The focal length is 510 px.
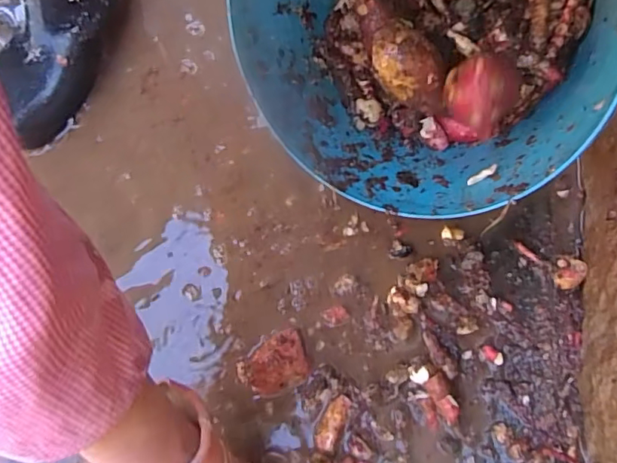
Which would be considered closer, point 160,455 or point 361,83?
point 160,455

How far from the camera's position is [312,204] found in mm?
488

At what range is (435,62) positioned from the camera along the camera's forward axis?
389 millimetres

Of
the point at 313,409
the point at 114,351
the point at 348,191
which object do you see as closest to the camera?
the point at 114,351

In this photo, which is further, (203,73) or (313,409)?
(203,73)

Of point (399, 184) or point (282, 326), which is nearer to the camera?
point (399, 184)

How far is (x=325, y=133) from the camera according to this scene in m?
0.406

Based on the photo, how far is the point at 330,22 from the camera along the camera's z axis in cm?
44.0

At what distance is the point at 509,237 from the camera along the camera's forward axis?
454mm

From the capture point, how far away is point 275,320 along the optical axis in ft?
1.473

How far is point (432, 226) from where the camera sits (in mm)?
466

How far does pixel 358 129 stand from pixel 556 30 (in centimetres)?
18.9

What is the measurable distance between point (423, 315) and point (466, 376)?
6.1cm

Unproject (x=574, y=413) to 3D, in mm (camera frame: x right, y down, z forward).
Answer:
(212, 145, 388)

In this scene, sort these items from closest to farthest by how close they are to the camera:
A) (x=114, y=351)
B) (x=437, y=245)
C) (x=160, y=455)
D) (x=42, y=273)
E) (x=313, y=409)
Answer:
(x=42, y=273) → (x=114, y=351) → (x=160, y=455) → (x=313, y=409) → (x=437, y=245)

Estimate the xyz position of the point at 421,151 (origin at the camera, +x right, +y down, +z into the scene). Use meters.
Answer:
(0.098, -0.068, 0.430)

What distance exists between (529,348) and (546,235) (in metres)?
0.107

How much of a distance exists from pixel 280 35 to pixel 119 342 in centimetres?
25.1

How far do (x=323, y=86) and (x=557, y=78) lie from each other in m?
0.193

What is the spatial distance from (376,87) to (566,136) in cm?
17.2

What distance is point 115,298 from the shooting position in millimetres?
271

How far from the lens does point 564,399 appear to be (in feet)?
1.280

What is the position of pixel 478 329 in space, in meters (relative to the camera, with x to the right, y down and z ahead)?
(0.144, 0.082, 0.418)
